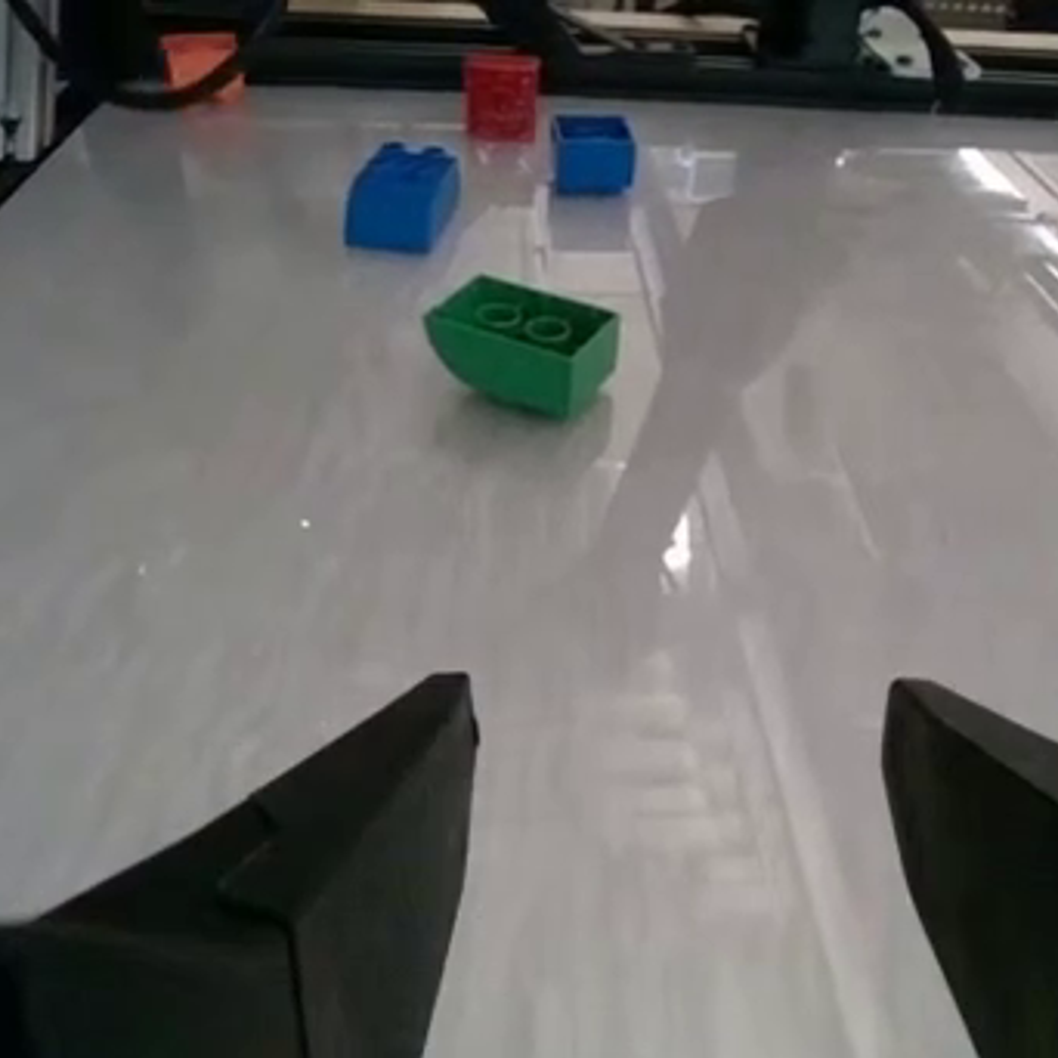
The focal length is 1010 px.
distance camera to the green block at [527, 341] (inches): 11
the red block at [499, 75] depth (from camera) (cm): 45
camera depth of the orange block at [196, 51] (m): 0.46
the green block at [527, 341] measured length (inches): 2
